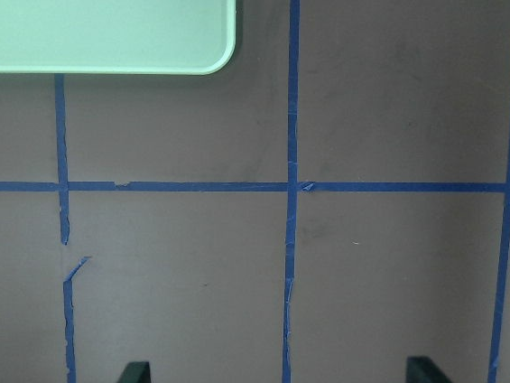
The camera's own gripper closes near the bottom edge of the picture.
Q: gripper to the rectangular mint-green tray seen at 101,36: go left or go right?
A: Left
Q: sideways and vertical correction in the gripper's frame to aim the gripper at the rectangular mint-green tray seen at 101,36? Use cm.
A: 15.8 centimetres left / 21.1 centimetres up
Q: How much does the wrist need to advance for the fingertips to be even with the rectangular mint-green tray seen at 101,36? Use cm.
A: About 28.0 centimetres
